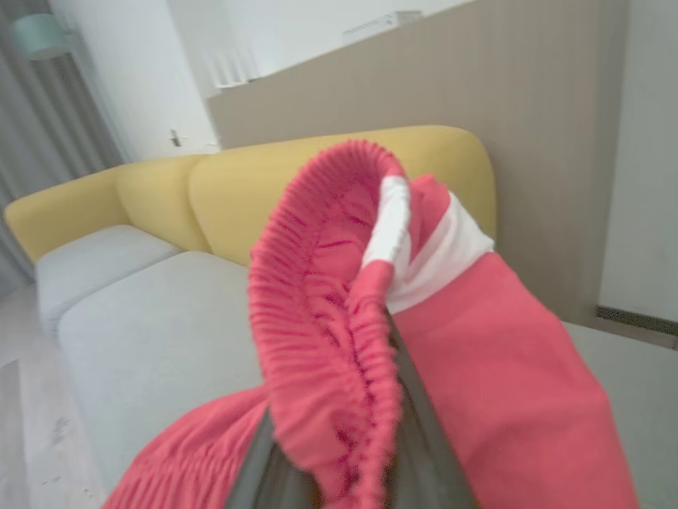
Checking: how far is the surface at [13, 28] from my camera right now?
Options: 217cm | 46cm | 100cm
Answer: 217cm
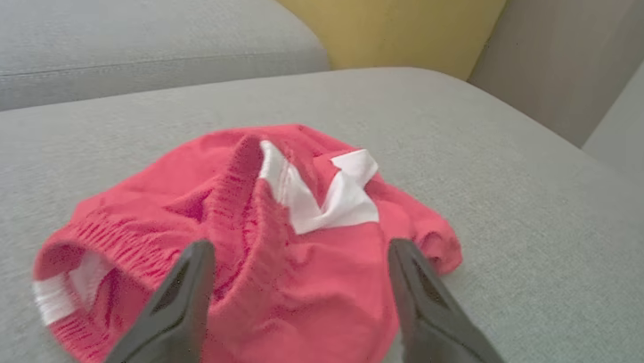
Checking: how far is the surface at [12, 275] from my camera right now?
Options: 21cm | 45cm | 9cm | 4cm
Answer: 21cm
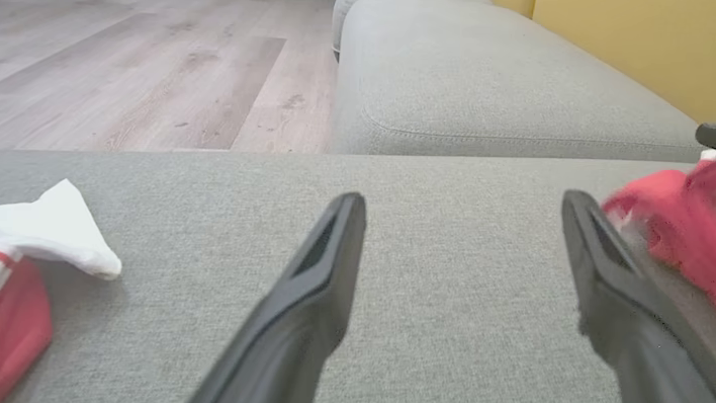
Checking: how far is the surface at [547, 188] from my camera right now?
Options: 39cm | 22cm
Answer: 39cm
